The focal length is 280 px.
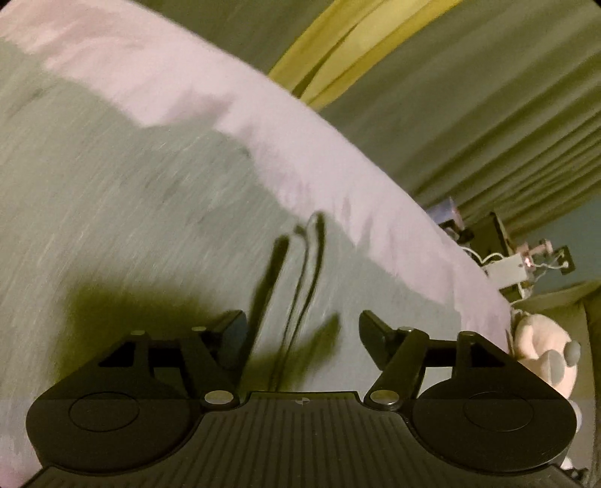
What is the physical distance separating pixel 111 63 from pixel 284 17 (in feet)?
2.69

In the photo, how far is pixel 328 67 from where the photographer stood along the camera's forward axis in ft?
2.75

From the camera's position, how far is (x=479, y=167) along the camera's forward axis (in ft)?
3.51

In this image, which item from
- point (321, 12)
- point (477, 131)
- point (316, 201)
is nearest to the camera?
point (316, 201)

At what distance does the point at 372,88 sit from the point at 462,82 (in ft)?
1.21

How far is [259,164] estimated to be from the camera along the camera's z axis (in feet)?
0.84

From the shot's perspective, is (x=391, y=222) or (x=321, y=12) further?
(x=321, y=12)

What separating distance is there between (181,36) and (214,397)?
392 mm

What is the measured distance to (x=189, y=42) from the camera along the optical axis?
0.852 ft

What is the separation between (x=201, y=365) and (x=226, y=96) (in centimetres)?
27.7

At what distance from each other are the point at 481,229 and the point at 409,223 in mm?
1129

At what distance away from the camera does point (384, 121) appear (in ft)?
3.27

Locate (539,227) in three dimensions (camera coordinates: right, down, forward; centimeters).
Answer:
(143.5, -16.1, 124.7)

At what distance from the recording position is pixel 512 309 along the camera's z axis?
751 mm

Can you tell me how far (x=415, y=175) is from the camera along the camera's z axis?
1162 millimetres

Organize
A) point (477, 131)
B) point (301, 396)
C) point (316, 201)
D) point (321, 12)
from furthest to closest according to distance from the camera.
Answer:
point (477, 131) → point (321, 12) → point (316, 201) → point (301, 396)

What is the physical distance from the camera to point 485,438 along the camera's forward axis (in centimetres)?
4.1

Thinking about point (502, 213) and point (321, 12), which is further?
point (502, 213)

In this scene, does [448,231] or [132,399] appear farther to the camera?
[448,231]

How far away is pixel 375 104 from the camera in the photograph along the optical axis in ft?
3.11

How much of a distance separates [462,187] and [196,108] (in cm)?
128.6

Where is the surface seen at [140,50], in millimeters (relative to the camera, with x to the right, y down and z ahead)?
(-174, -218, 204)

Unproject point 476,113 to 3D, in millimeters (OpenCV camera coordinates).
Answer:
(712, -575, 887)
